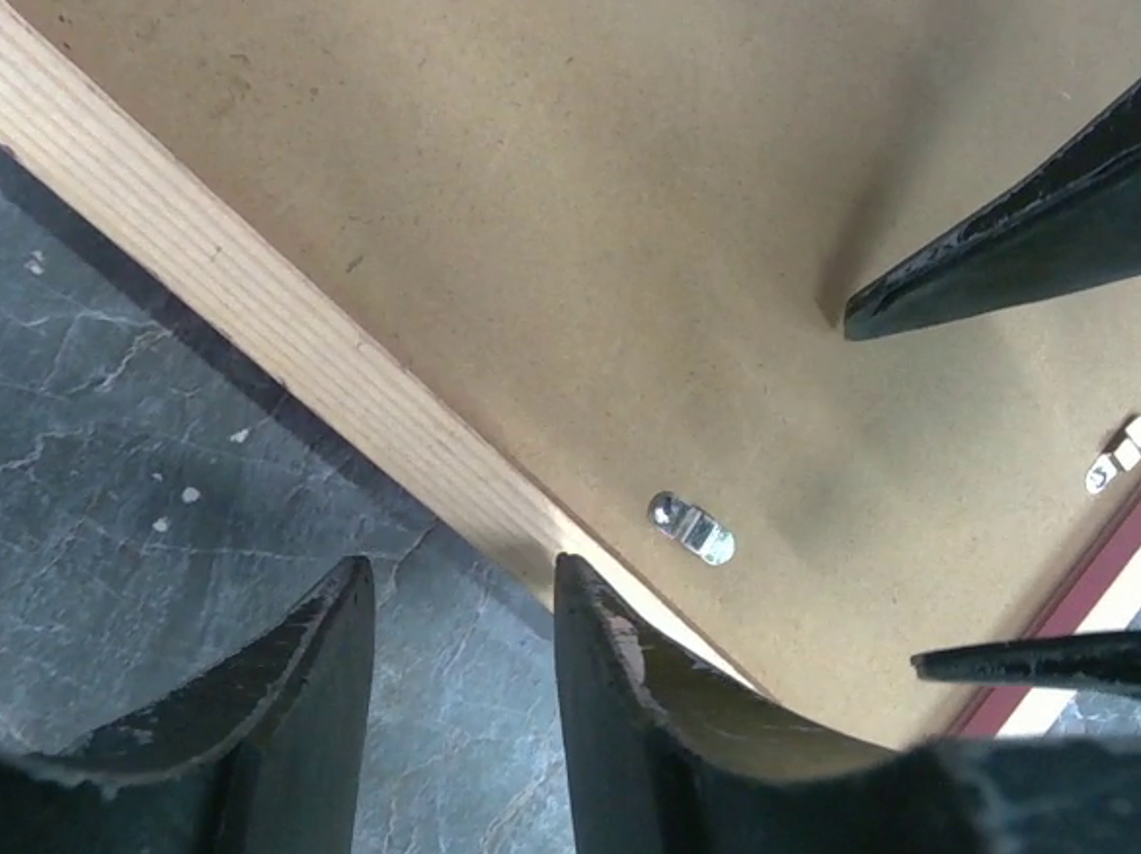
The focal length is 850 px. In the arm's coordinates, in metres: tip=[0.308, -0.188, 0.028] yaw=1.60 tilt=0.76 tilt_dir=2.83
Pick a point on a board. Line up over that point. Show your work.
Board: at (582, 194)
Spot straight below the gripper: (432, 549)
Gap right in the picture ≈ 0.025 m
Gap up in the picture ≈ 0.066 m
Picture right, in the arm's axes = (cos(yaw), sin(yaw)) = (cos(1.60), sin(1.60)) = (-0.029, 1.000)
Picture up, in the arm's axes = (-sin(yaw), cos(yaw)) = (-1.000, -0.029)
Move = gap right * picture right + gap up * picture up = 0.025 * (-0.029, 1.000) + 0.066 * (-1.000, -0.029) = (-0.067, 0.023) m
Target = tip + move = (0.308, -0.188) + (-0.067, 0.023) = (0.241, -0.165) m
Distance to move = sqrt((-0.067)^2 + 0.023^2) = 0.071 m
Lined up already (within 0.02 m)? 0.071 >= 0.02, so no
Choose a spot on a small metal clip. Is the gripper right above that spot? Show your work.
Small metal clip: at (679, 517)
Spot straight below the gripper: (432, 549)
Gap right in the picture ≈ 0.049 m
Gap up in the picture ≈ 0.005 m
Picture right, in the arm's axes = (cos(yaw), sin(yaw)) = (cos(1.60), sin(1.60)) = (-0.029, 1.000)
Picture up, in the arm's axes = (-sin(yaw), cos(yaw)) = (-1.000, -0.029)
Move = gap right * picture right + gap up * picture up = 0.049 * (-0.029, 1.000) + 0.005 * (-1.000, -0.029) = (-0.006, 0.049) m
Target = tip + move = (0.308, -0.188) + (-0.006, 0.049) = (0.302, -0.139) m
Distance to move = sqrt((-0.006)^2 + 0.049^2) = 0.049 m
Lined up (within 0.02 m)? 0.049 >= 0.02, so no
